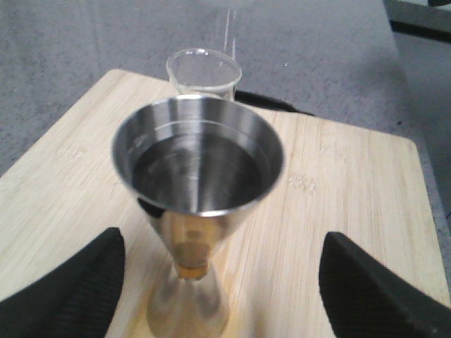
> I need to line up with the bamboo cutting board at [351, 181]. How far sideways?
right by 94 mm
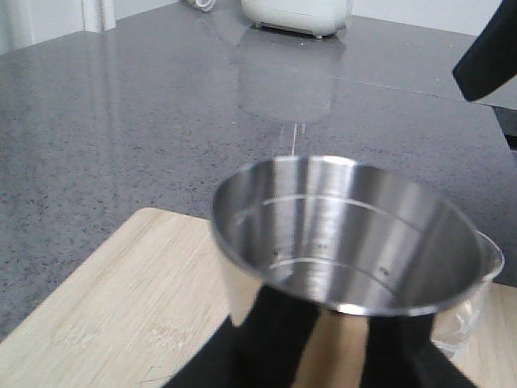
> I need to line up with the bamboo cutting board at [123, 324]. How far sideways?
left by 93 mm
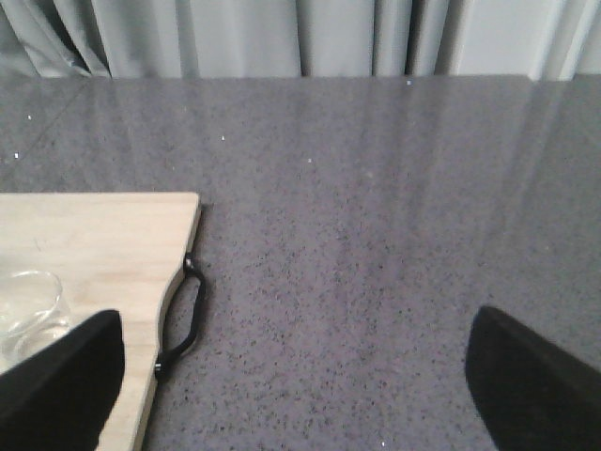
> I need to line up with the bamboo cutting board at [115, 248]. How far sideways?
left by 154 mm
